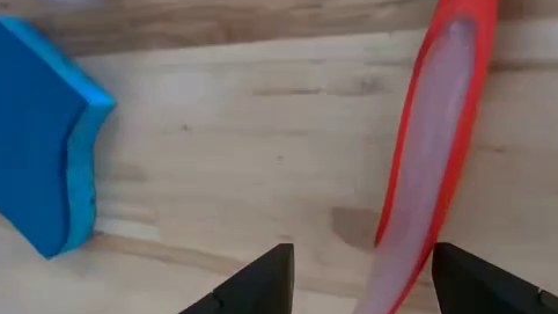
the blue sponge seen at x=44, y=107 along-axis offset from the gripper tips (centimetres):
7.4
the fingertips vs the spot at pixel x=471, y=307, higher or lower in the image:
higher
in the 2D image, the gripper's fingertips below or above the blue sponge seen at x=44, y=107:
below
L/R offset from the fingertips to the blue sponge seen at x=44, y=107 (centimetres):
14.2 left
